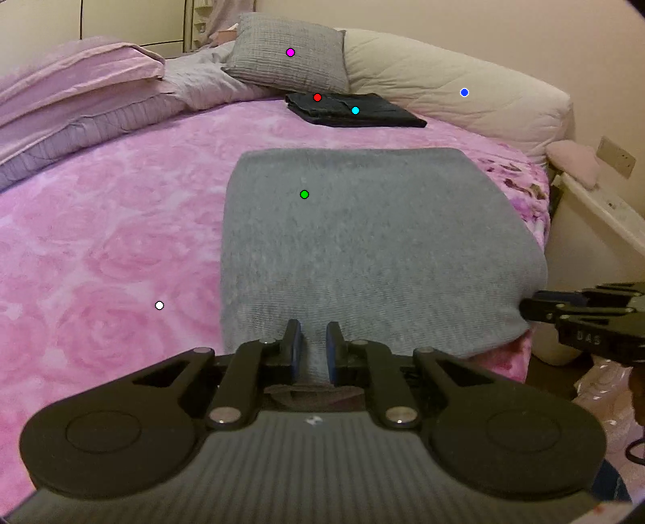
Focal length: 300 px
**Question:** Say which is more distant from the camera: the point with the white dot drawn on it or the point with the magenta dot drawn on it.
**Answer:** the point with the magenta dot drawn on it

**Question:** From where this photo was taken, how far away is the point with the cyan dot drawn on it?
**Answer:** 722 mm

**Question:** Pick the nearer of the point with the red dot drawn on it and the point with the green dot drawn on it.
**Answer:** the point with the green dot drawn on it

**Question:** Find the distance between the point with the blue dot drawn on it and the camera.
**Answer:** 794 mm

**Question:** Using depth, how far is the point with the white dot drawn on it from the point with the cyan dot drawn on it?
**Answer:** 698 mm

